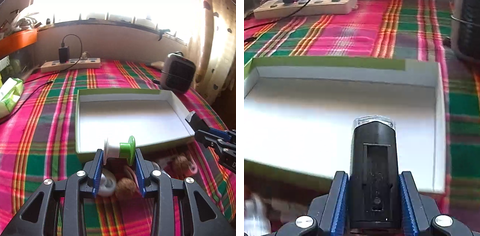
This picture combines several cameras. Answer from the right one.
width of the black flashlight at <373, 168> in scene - 24 mm
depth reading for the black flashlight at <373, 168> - 113 mm
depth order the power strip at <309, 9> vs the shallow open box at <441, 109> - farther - the power strip
